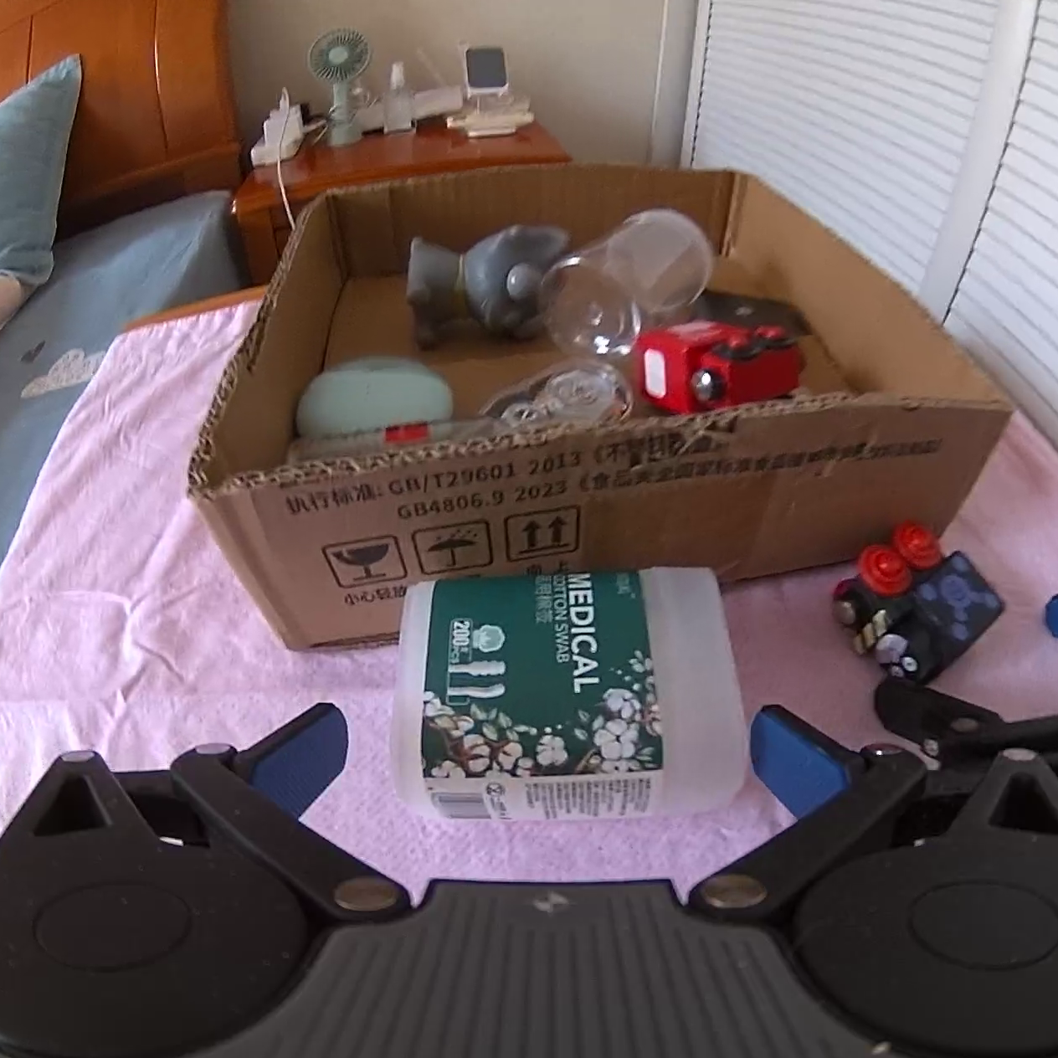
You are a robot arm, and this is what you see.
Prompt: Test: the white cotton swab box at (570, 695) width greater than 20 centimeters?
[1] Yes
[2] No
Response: 2

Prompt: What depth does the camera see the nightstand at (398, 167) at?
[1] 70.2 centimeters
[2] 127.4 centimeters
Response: 1

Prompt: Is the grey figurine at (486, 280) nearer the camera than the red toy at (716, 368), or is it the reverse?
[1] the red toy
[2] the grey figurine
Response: 1

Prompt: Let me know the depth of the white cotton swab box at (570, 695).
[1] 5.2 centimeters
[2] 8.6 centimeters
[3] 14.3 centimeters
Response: 3

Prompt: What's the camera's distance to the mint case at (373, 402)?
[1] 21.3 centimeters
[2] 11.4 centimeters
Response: 1

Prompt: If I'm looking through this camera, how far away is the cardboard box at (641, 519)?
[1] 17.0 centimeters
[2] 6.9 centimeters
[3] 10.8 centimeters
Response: 1

